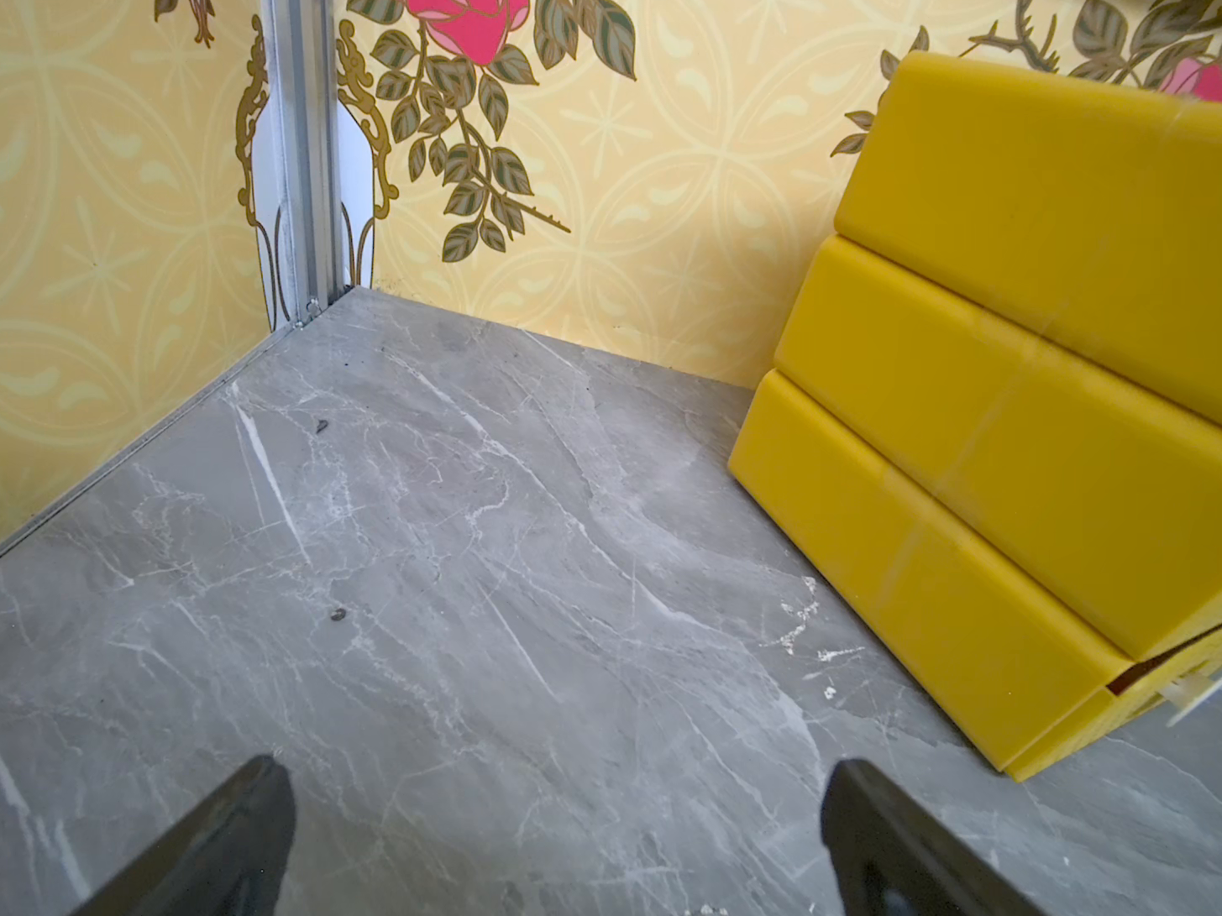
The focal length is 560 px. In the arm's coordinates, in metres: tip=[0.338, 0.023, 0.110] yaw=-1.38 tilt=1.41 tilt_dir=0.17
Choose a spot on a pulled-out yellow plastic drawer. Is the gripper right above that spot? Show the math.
Pulled-out yellow plastic drawer: pixel (1163, 522)
Where the gripper would land: below the picture
Offset right in the picture ≈ 0.201 m
Offset up in the picture ≈ 0.093 m
Picture right, in the arm's axes = (cos(yaw), sin(yaw)) = (cos(-1.38), sin(-1.38)) = (0.190, -0.982)
Picture up, in the arm's axes = (-sin(yaw), cos(yaw)) = (0.982, 0.190)
Move = offset right · picture right + offset up · picture up = 0.201 · (0.190, -0.982) + 0.093 · (0.982, 0.190) = (0.130, -0.180) m
Goal = tip + move = (0.338, 0.023) + (0.130, -0.180) = (0.468, -0.157) m
Length of the move = √(0.130² + (-0.180)²) = 0.222 m
Lined up (within 0.02 m)? 0.222 ≥ 0.02, so no
